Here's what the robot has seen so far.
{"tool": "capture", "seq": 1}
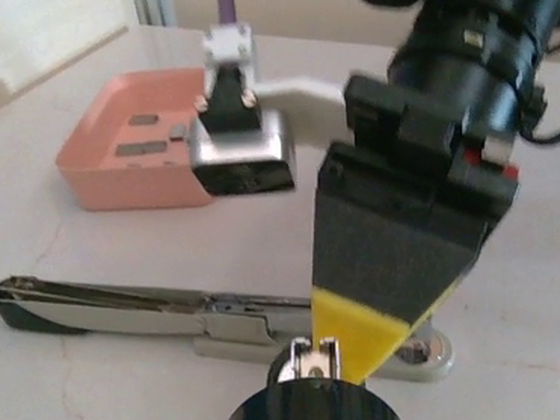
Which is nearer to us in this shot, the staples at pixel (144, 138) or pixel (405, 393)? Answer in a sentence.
Between the staples at pixel (144, 138) and pixel (405, 393), the one closer to the camera is pixel (405, 393).
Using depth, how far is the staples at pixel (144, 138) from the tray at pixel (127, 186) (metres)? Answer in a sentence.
Between the staples at pixel (144, 138) and the tray at pixel (127, 186), the distance is 0.121 m.
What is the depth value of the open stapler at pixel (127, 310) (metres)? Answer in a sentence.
The z-distance from the camera to the open stapler at pixel (127, 310) is 0.357 m.
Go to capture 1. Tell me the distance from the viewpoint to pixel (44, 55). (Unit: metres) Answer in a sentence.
Seen from the camera, pixel (44, 55) lies at a depth of 0.741 m.
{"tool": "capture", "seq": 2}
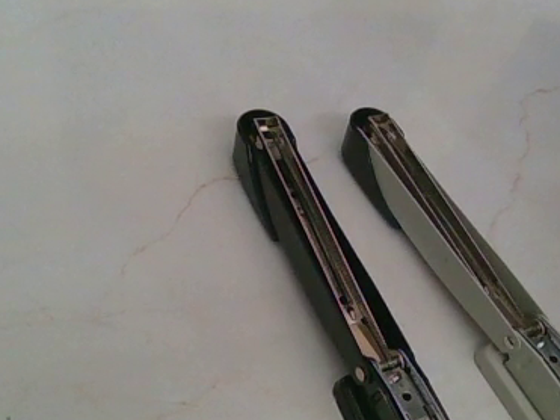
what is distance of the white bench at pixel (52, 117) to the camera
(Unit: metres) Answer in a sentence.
From the viewpoint of this photo, the white bench at pixel (52, 117) is 0.308 m away.
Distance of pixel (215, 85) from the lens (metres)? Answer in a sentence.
The z-distance from the camera to pixel (215, 85) is 0.347 m.
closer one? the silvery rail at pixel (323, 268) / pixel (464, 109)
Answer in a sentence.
From the camera's viewpoint, the closer of the silvery rail at pixel (323, 268) and pixel (464, 109) is the silvery rail at pixel (323, 268).
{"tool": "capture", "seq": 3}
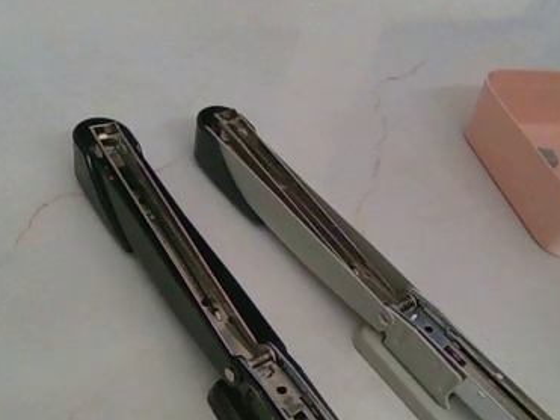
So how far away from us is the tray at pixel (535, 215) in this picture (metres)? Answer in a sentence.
Along the camera's viewing axis, the tray at pixel (535, 215) is 0.343 m out.
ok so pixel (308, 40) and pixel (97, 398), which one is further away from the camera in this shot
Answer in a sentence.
Of pixel (308, 40) and pixel (97, 398), the more distant from the viewpoint is pixel (308, 40).
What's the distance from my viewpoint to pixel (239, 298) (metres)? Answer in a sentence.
Pixel (239, 298) is at a depth of 0.237 m.
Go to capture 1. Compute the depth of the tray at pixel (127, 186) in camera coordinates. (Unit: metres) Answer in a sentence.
From the lens, the tray at pixel (127, 186) is about 0.468 m away.
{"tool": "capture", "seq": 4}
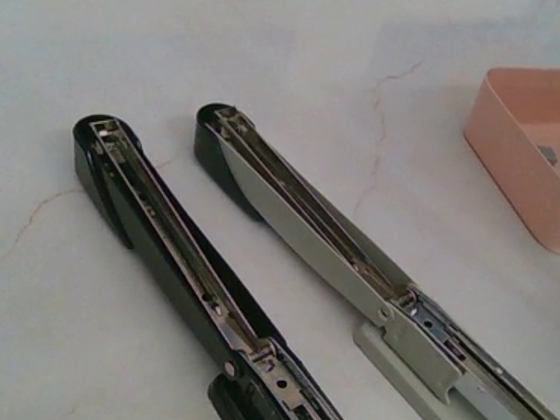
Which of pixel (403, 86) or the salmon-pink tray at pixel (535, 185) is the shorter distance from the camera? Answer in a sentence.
In this photo, of pixel (403, 86) and the salmon-pink tray at pixel (535, 185), the one closer to the camera is the salmon-pink tray at pixel (535, 185).
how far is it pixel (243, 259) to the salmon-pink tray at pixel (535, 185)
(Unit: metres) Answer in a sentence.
A straight line from pixel (243, 259) to the salmon-pink tray at pixel (535, 185) would be 0.178 m long.
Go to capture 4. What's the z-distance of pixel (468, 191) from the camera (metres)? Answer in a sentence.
The camera is separated from pixel (468, 191) by 0.364 m.
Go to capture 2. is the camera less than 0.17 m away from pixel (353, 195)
No.
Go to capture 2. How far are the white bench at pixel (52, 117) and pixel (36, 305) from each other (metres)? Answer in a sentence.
Measured in 3D, the distance from the white bench at pixel (52, 117) to pixel (36, 305) is 0.107 m.
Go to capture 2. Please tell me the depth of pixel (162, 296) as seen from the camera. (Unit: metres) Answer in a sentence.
Along the camera's viewing axis, pixel (162, 296) is 0.259 m out.
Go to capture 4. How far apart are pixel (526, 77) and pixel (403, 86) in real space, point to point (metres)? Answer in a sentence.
As the crow flies, pixel (526, 77) to pixel (403, 86) is 0.083 m.
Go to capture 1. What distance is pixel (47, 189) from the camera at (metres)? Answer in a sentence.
The camera's distance to pixel (47, 189) comes out to 0.527 m.
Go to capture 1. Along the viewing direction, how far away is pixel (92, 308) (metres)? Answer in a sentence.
The range from the camera to pixel (92, 308) is 0.362 m.
